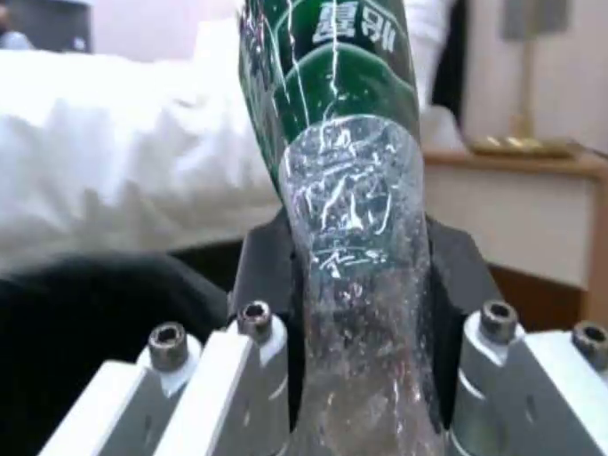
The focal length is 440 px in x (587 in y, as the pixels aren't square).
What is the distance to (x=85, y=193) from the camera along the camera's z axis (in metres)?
0.591

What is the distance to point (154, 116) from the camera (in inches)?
26.13

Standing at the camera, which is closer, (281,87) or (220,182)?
(281,87)

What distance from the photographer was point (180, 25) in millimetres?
2042

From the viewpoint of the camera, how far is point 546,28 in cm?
114.0

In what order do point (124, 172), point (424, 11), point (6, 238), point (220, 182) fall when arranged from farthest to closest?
point (424, 11) > point (220, 182) > point (124, 172) > point (6, 238)

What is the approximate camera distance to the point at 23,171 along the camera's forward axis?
545 mm

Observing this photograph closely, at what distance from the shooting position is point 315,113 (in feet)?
0.376

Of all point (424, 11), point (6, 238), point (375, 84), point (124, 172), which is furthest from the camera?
point (424, 11)

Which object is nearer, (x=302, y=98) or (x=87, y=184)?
(x=302, y=98)

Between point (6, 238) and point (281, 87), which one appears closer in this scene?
point (281, 87)

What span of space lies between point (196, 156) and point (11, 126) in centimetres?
25.2

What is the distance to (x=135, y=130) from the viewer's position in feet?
2.097

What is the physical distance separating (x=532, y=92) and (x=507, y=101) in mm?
70

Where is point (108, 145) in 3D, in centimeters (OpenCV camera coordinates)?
(-27.6, -8.7, 61.1)

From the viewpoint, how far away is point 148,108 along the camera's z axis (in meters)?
0.661

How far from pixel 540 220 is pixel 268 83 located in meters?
0.810

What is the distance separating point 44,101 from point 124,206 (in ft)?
0.463

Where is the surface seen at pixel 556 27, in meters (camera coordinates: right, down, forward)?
(0.668, -0.398, 1.122)

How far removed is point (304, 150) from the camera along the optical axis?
114mm

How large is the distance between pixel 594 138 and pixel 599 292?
0.430 m

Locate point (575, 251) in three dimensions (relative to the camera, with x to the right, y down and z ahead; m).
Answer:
(0.482, 0.031, 0.753)
